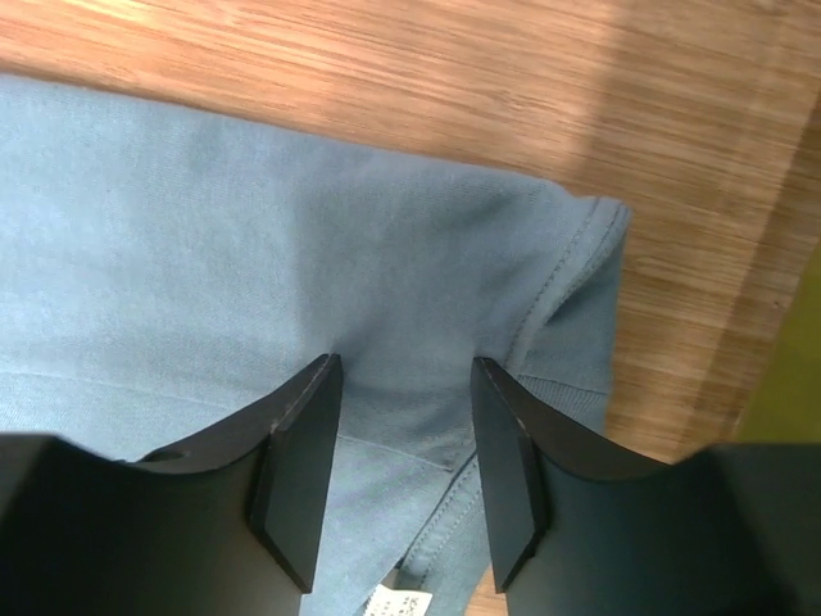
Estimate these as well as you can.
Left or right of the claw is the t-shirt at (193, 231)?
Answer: left
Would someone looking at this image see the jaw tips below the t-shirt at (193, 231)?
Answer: yes
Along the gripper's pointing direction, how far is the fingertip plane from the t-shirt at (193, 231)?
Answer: 26 millimeters
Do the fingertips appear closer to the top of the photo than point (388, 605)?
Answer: yes
